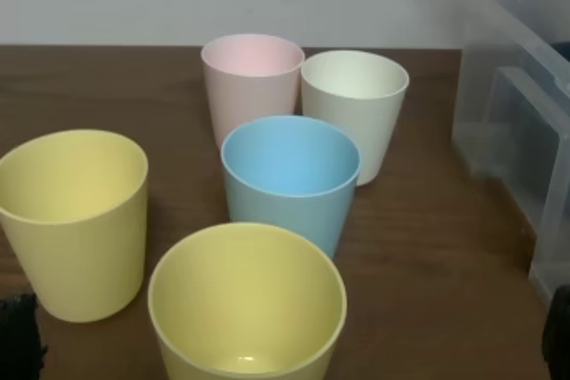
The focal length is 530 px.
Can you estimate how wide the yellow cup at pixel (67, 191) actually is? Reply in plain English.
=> The yellow cup at pixel (67, 191): about 6.6 cm.
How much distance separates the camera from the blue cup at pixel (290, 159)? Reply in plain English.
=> Close to 32.2 cm.
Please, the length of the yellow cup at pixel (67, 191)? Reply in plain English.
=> That's around 10.0 cm.
